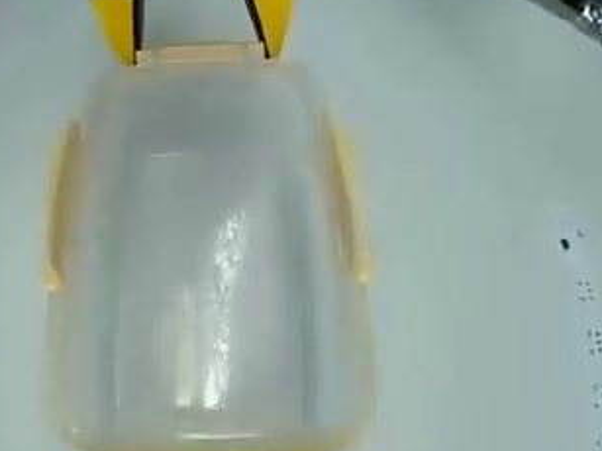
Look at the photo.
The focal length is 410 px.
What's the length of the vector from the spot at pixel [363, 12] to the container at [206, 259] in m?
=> 0.329 meters.
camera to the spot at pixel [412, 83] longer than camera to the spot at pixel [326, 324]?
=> Yes.
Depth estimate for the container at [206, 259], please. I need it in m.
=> 0.199 meters.
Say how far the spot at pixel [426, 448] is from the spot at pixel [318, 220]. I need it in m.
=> 0.143 meters.
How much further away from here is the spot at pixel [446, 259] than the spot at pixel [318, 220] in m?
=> 0.037 meters.
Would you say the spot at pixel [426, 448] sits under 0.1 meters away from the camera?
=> No.
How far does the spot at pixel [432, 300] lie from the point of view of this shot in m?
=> 0.247 meters.
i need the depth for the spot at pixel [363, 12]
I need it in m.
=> 0.390 meters.
